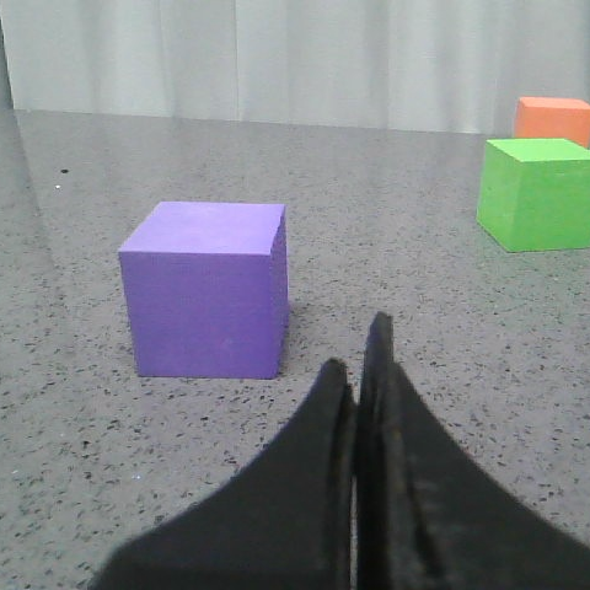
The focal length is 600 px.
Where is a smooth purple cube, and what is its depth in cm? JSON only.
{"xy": [209, 289], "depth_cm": 24.4}
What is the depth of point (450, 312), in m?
0.322
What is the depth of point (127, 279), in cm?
24.1
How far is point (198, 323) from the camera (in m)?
0.250
